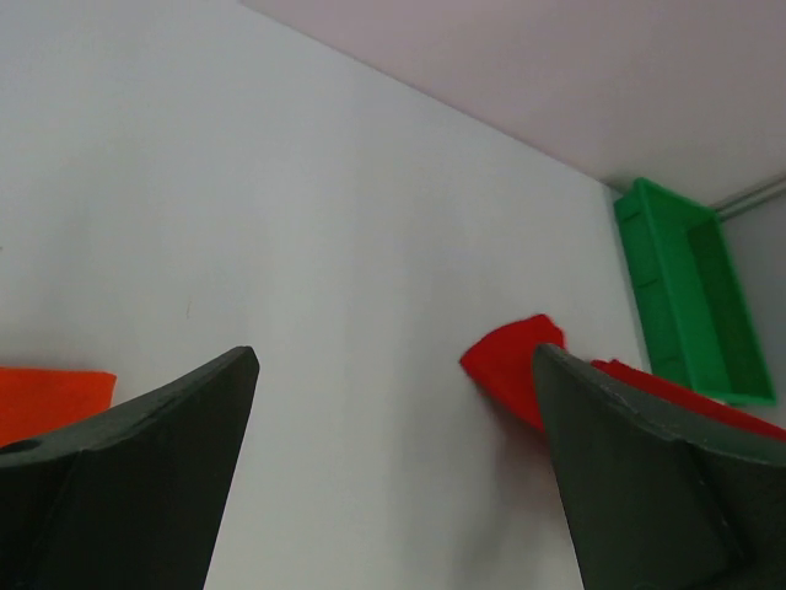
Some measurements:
The remaining forward travel before the fingers are even with the red fabric near (42, 400) is 62 mm.
Compared with the jaws, the red fabric near (42, 400) is off to the left.
